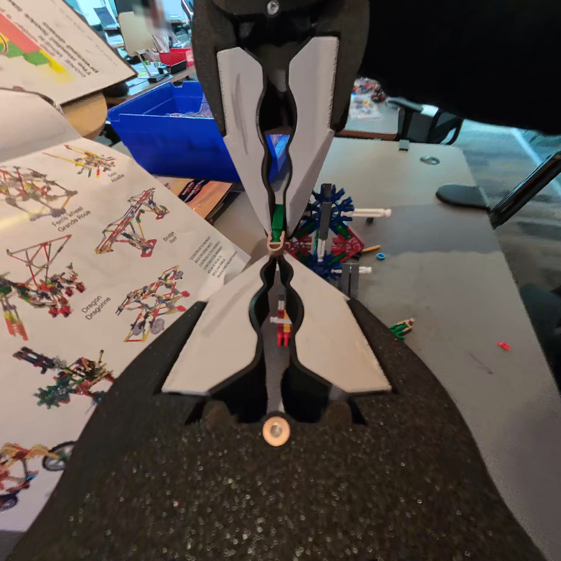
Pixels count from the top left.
The vector from the surface at (371,200) to the surface at (141,213) has a length of 33.6 centimetres.
The Euclidean distance from the surface at (367,290) to the surface at (519,94) measures 21.3 centimetres.
Depth comparison of the surface at (371,200) and the surface at (375,122): the farther is the surface at (375,122).
A string stretched from the surface at (340,186) to the surface at (83,88) would measure 34.3 centimetres.
Given the surface at (519,94) and the surface at (141,213), the farther one from the lens is the surface at (519,94).
